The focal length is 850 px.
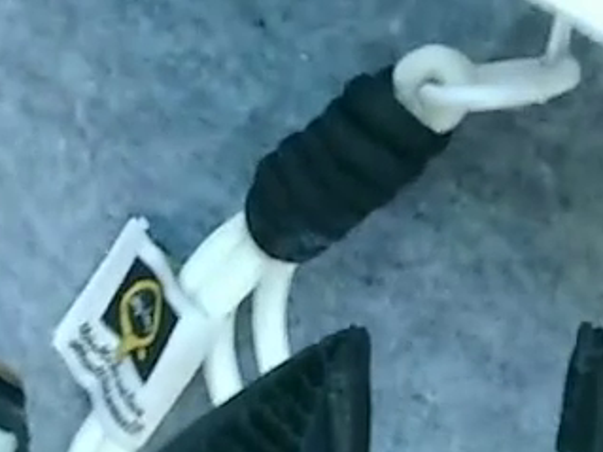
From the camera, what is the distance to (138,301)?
5.98 inches

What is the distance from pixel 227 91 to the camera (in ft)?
0.471

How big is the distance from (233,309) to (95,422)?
3.8cm

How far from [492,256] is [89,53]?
76mm

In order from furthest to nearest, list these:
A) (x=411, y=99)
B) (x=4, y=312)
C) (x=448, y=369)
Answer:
1. (x=4, y=312)
2. (x=448, y=369)
3. (x=411, y=99)

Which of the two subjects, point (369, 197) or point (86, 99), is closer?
point (369, 197)

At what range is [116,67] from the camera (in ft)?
0.489

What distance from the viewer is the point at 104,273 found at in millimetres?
157

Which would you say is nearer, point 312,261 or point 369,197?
point 369,197

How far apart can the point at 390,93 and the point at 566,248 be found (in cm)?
3.9

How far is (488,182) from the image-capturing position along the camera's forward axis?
0.437ft

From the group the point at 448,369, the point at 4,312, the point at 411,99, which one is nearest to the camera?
the point at 411,99

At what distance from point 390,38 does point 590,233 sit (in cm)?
4.4

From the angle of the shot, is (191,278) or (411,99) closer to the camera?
(411,99)

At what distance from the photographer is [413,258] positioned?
14.0 cm

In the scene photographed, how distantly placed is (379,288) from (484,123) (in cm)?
3.3

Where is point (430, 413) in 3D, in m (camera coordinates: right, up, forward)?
(0.022, -0.032, 0.145)

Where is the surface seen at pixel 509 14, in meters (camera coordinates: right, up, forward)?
(0.031, 0.032, 0.126)

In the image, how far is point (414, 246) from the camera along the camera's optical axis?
0.139m

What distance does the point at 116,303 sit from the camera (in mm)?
155

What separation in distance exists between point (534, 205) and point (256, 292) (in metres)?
0.047

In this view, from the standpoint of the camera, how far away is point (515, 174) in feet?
0.432

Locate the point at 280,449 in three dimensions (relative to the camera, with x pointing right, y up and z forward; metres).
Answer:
(-0.002, -0.026, 0.102)
